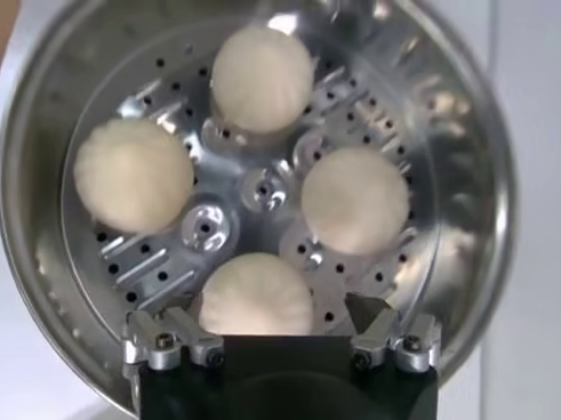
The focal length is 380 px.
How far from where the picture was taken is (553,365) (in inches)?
16.44

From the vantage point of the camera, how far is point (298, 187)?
288 mm

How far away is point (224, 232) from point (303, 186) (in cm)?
6.7

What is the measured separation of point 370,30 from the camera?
27.7 cm

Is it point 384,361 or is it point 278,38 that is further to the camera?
point 278,38

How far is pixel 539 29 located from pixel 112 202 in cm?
51.8

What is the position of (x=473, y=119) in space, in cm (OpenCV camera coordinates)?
(12.3, -5.8, 24.6)

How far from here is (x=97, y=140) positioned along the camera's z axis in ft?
0.716

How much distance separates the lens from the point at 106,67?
25.8 centimetres

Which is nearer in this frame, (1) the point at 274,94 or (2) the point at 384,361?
(2) the point at 384,361

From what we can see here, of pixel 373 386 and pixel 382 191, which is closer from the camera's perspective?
pixel 373 386

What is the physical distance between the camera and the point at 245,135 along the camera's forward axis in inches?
11.18

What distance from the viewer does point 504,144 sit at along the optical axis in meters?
0.241

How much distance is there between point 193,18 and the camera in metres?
0.281

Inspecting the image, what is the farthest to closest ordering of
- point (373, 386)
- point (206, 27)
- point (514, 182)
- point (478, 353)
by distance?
point (478, 353) → point (206, 27) → point (514, 182) → point (373, 386)

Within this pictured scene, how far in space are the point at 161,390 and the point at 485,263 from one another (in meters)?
0.199

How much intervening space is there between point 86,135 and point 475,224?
0.273 meters

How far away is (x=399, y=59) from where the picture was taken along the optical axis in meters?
0.276

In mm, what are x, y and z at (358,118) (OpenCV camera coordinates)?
(61, -73, 303)

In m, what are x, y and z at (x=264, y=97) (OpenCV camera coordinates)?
(-0.012, -0.078, 0.260)

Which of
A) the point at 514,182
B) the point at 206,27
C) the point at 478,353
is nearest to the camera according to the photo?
the point at 514,182

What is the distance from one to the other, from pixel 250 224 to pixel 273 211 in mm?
20

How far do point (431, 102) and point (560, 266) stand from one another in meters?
0.304
